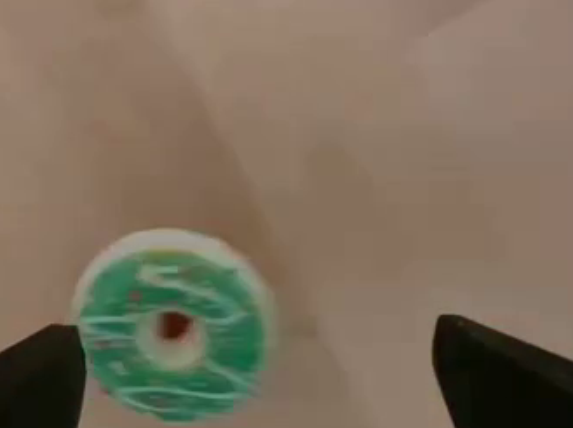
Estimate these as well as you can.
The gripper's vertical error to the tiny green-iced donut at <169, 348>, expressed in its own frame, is 0.8 inches down.
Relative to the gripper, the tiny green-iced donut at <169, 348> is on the left.
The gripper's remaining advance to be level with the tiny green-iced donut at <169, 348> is 1.2 inches.
